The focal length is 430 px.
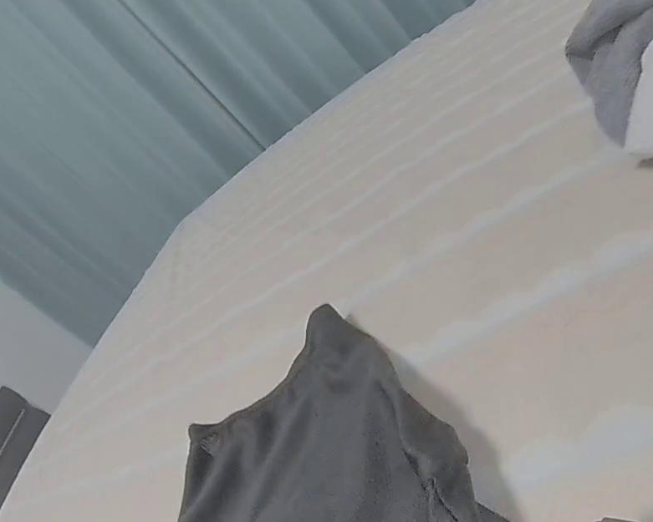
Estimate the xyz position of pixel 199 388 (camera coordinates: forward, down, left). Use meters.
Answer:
(0.364, 0.109, 0.113)

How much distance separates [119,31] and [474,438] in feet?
5.20

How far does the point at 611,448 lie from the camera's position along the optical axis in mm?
109

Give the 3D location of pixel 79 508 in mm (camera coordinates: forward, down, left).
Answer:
(385, 249, 270)

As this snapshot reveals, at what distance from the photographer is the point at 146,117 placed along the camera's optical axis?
1469 mm

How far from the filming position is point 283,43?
1268mm

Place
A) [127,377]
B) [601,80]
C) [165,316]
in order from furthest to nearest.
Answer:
[165,316] > [127,377] > [601,80]

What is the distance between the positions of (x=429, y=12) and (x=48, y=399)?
7.826ft

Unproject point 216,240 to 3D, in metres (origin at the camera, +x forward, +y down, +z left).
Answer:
(0.747, -0.036, 0.190)

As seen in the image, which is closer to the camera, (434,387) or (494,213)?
(434,387)

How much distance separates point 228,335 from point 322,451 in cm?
22.7

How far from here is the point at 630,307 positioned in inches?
5.47

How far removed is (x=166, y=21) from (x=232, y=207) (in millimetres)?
817

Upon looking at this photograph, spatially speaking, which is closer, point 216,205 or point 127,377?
point 127,377

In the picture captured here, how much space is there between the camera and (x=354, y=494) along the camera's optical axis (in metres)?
0.16

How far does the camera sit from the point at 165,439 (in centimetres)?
34.3

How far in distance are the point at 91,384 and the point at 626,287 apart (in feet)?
2.73

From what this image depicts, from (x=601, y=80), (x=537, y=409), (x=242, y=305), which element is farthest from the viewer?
(x=242, y=305)

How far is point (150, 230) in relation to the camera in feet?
5.80

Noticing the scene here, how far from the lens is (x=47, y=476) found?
56.5 cm

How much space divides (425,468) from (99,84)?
1666 millimetres

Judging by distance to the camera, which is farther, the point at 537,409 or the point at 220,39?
the point at 220,39

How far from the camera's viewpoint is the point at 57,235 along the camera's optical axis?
1.83m
